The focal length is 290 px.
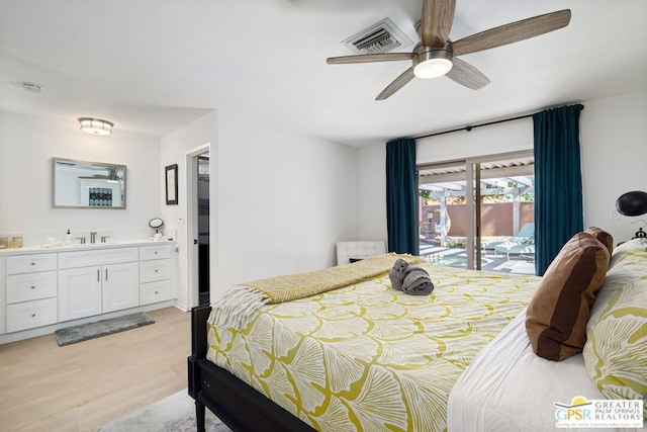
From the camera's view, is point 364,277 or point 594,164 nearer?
point 364,277

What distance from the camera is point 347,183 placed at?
5172 mm

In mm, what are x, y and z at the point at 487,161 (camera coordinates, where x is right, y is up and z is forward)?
(2209, 734, 3908)

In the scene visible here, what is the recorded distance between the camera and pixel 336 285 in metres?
2.00

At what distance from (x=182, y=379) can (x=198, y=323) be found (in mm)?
909

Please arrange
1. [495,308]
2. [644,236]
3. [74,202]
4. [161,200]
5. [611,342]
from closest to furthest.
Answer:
[611,342] < [495,308] < [644,236] < [74,202] < [161,200]

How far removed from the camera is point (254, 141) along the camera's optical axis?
12.0 feet

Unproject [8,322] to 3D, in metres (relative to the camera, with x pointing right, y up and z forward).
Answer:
(-3.17, -1.07, 2.93)

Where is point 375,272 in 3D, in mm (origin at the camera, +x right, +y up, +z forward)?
(430, -468, 2402)

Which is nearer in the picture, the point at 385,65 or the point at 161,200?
the point at 385,65

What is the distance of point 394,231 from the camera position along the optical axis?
4.57 metres

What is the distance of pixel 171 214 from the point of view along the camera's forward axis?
167 inches

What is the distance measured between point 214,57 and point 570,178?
12.2ft

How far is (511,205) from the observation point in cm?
389

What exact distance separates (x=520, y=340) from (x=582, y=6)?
1.95 m

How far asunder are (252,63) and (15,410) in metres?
2.92

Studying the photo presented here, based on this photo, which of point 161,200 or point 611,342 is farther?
point 161,200

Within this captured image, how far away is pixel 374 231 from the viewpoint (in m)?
5.02

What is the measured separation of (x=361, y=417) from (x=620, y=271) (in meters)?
1.20

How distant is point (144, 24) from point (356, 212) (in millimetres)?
3991

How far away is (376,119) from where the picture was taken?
370 centimetres

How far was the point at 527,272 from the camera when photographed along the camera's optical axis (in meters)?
3.80

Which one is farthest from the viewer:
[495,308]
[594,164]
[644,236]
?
[594,164]
